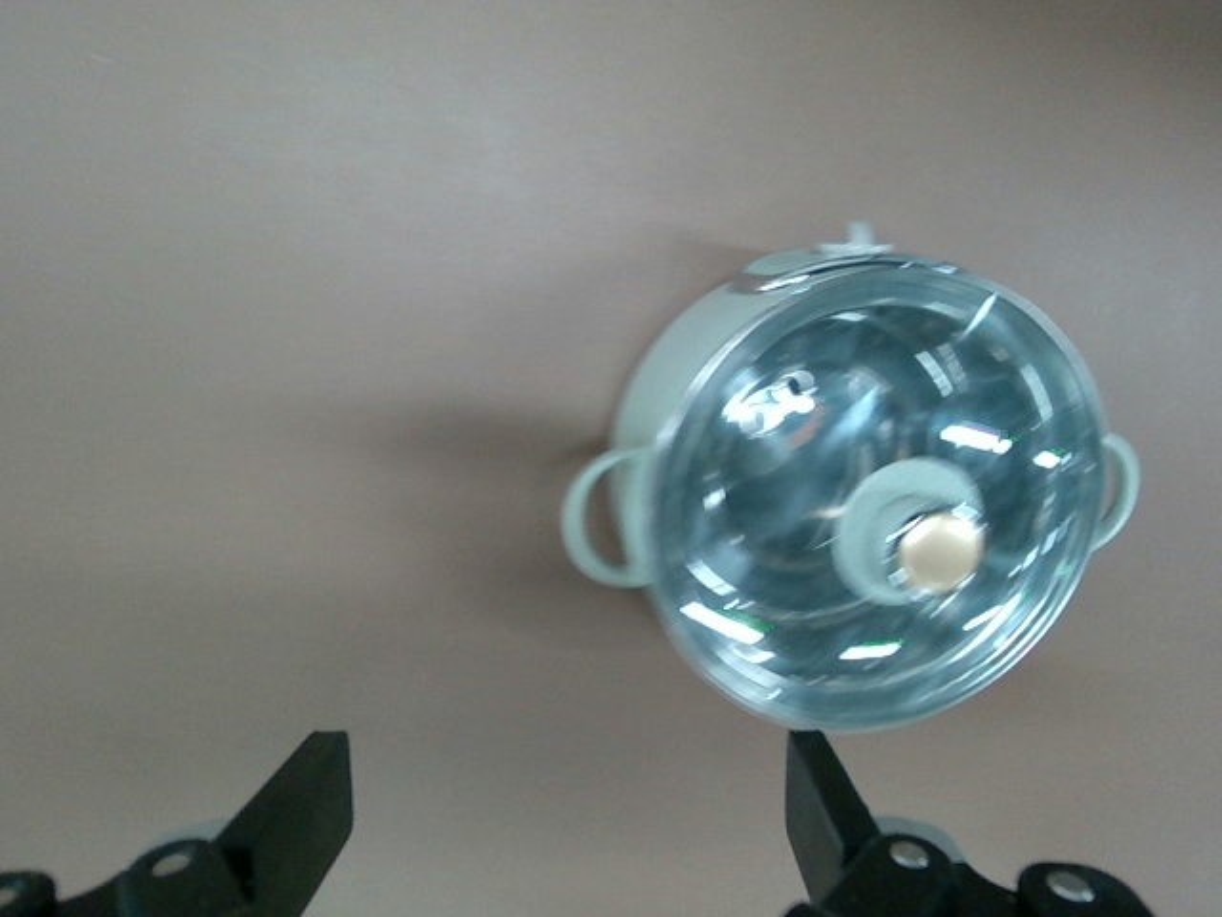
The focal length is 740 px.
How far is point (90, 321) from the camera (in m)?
0.417
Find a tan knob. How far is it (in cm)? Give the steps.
Pixel: (944, 543)
Edge pixels: (940, 512), (940, 593)
Span in pixels = 593 - 512 = 81 px
Real span ≈ 3.5 cm
Depth = focal length * real span / span in pixels = 740 * 3.5 / 81 = 32.0 cm
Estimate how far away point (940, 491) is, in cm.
31.8
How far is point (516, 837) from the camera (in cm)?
53.2
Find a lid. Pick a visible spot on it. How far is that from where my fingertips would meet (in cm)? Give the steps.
Where the fingertips would meet: at (570, 746), depth ≈ 16.4 cm
Lid: at (881, 482), depth ≈ 32.0 cm
Forward = object depth - fingertip depth = 32.0 - 16.4 = 15.6 cm
Right of the fingertips ≈ 12.5 cm
Down from the fingertips ≈ -5.6 cm
Distance = sqrt(forward^2 + right^2 + down^2) = sqrt(15.6^2 + 12.5^2 + (-5.6)^2) = 20.8 cm
